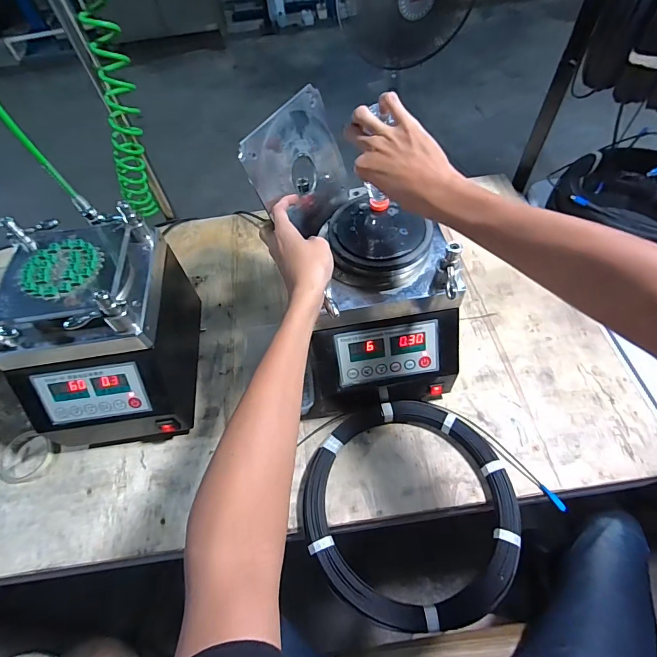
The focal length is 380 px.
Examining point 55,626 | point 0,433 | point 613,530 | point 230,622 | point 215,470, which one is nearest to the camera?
point 230,622

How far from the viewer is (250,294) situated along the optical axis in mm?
834

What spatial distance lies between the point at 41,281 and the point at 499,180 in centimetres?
98.5

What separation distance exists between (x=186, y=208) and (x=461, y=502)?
2.08 m

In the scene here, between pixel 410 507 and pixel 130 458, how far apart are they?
0.48 meters

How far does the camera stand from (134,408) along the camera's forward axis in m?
0.58

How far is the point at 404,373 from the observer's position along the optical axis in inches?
22.97

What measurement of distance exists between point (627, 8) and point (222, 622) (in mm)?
868

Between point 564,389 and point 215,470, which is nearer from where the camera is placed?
point 215,470

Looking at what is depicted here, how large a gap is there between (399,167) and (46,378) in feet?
1.88

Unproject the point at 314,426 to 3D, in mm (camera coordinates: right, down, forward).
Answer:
(-25, 175, 671)

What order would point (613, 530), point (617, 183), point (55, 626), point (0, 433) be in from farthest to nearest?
1. point (55, 626)
2. point (617, 183)
3. point (0, 433)
4. point (613, 530)

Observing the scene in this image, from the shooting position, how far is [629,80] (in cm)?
61.6

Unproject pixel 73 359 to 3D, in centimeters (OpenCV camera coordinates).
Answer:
(-36.4, 4.4, 54.0)

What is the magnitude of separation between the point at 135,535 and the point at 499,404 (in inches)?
25.25

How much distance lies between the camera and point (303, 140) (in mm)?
524

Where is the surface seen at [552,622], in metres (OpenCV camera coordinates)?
(0.341, 0.446, 0.574)

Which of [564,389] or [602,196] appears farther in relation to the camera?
[602,196]

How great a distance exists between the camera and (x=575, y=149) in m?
1.78

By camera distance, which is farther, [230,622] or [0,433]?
[0,433]

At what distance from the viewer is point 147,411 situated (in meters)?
0.59

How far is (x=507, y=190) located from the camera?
940 millimetres

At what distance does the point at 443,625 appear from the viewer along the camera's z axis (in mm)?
486
